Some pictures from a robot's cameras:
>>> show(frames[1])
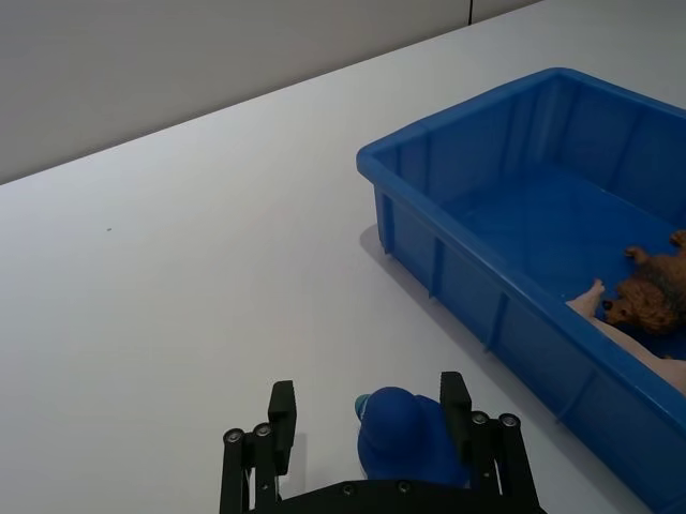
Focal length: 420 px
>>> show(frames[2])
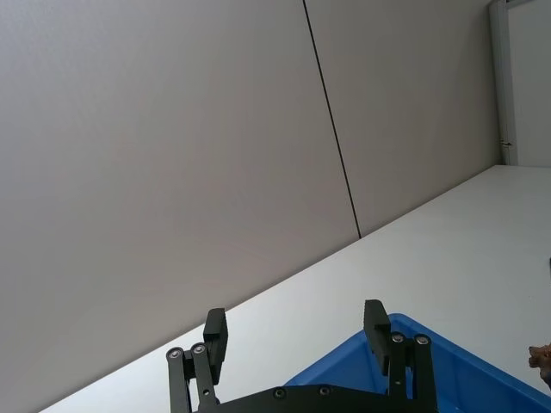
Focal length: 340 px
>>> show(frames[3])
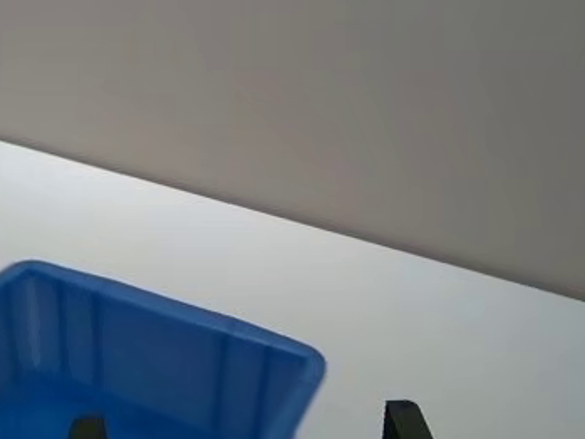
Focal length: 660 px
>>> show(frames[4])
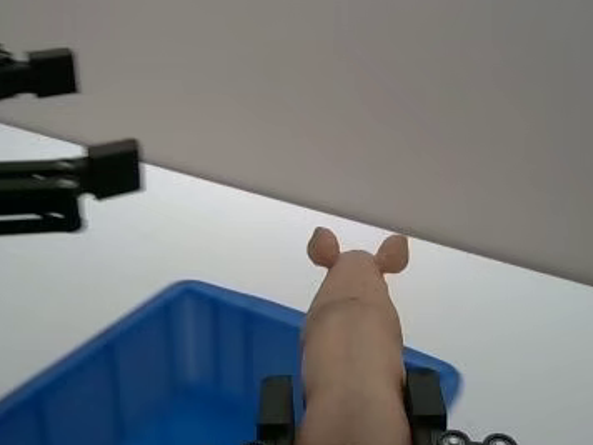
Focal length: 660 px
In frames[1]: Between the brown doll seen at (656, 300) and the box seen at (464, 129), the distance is 14 cm.
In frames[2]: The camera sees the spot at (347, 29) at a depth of 58 cm.
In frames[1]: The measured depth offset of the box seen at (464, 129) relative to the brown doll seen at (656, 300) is 6 cm.
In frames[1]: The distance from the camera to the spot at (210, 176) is 37 cm.
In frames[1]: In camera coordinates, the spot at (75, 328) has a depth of 26 cm.
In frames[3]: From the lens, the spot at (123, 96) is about 62 cm away.
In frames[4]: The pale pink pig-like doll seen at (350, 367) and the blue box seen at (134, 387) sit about 24 cm from each other.
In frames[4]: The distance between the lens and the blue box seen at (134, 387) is 37 cm.
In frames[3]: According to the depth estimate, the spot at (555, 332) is 50 cm from the camera.
